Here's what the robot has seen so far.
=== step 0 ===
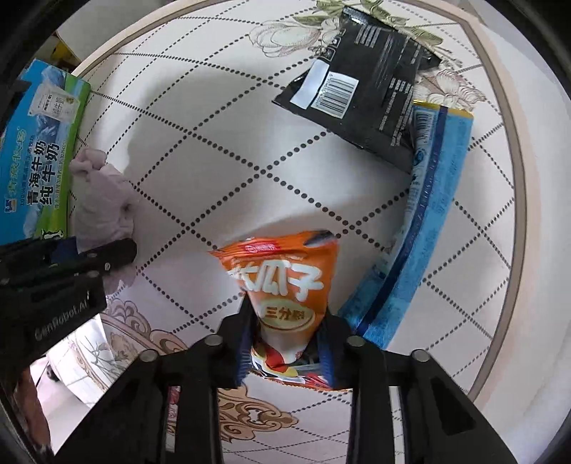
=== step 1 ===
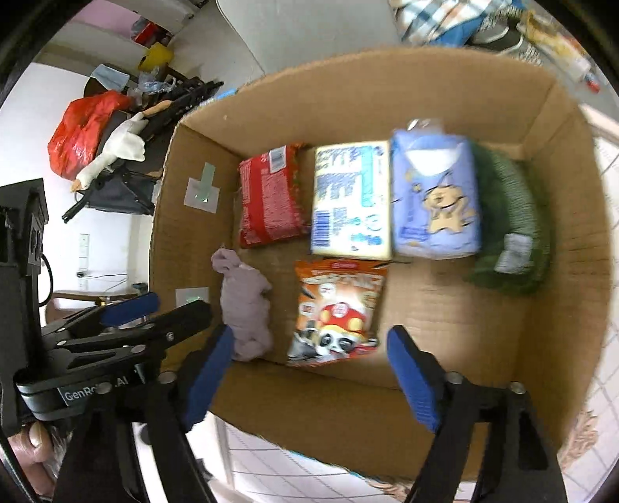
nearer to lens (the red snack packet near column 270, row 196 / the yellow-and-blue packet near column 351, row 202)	the yellow-and-blue packet
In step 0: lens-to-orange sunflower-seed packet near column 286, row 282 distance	0.085 m
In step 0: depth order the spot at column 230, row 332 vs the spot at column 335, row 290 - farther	the spot at column 335, row 290
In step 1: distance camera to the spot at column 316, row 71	0.128 m
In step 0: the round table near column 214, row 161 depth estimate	0.131 m
